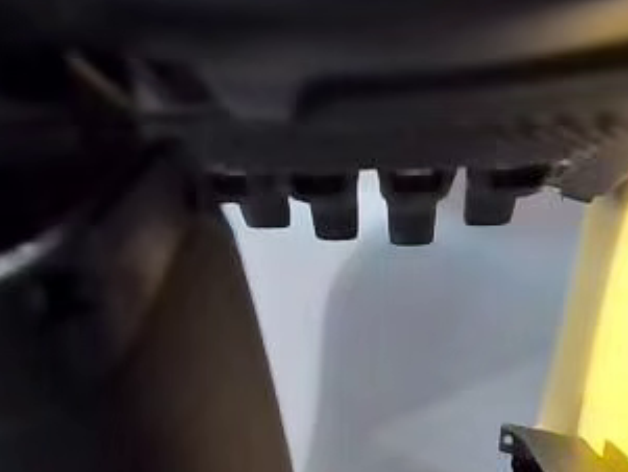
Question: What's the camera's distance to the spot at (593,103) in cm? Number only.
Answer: 7.4

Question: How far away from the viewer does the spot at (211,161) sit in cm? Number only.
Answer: 9.1

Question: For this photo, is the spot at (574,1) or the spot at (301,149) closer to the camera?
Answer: spot at (574,1)

